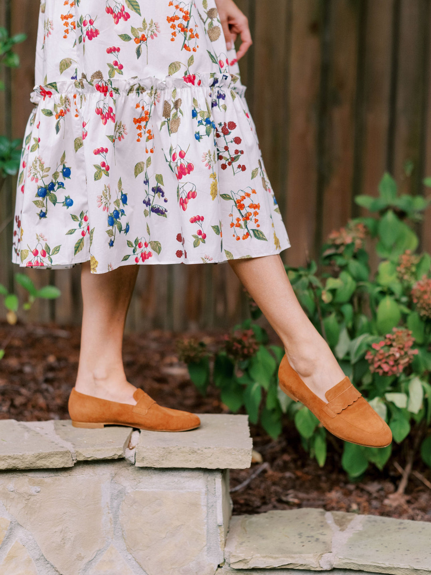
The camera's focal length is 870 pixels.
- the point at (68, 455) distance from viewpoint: 1.59 m
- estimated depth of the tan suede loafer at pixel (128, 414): 1.69 m
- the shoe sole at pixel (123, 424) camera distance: 1.71 m
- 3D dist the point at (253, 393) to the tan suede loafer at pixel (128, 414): 0.33 m
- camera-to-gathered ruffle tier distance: 1.59 m
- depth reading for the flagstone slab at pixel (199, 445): 1.59 m
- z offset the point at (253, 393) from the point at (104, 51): 0.35 m
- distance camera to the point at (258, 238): 1.58 m
